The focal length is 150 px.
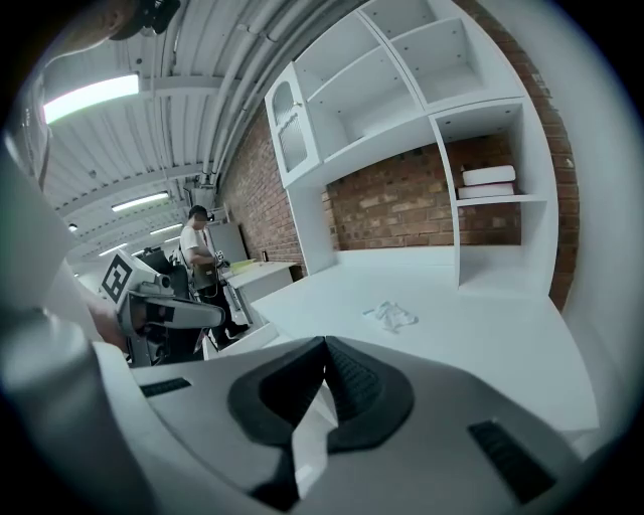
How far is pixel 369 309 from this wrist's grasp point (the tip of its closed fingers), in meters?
0.35

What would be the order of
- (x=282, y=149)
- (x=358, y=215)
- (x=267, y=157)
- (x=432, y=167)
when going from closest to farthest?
(x=432, y=167), (x=282, y=149), (x=358, y=215), (x=267, y=157)

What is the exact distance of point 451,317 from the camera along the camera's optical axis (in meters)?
0.28

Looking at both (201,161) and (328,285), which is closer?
(328,285)

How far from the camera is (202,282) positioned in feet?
4.45

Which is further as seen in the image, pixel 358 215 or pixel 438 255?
pixel 358 215

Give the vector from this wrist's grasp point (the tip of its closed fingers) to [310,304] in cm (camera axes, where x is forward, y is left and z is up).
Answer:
(42.4, 3.8, -9.7)

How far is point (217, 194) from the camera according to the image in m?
3.48

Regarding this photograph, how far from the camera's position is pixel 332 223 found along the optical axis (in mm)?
1030

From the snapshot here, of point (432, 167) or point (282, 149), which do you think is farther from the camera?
point (282, 149)

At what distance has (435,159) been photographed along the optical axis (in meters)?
0.49

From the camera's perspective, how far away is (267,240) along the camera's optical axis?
6.221 ft

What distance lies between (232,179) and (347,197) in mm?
2501

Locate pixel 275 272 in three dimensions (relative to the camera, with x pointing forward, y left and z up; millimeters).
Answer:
(1331, 430, -88)

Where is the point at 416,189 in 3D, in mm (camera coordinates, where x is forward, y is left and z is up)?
(595, -425, 333)

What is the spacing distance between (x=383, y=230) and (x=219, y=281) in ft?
5.67

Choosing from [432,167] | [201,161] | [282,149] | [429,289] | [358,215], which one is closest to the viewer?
[429,289]

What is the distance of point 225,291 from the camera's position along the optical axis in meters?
2.38

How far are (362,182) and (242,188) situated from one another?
207.9 cm

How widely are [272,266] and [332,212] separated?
3.160ft

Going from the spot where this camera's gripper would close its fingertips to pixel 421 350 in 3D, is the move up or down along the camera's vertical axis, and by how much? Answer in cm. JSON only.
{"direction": "down", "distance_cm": 11.3}

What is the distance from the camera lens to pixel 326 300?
53.5 cm

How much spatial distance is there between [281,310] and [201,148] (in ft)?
10.95

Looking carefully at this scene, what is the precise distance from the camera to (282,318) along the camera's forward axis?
0.47m

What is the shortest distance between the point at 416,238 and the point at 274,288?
1157mm

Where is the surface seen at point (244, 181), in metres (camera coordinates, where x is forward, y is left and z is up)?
(1.923, 1.153, 1.180)

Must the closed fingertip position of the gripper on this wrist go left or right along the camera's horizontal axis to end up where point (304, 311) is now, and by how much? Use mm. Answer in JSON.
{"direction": "left", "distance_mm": 55}
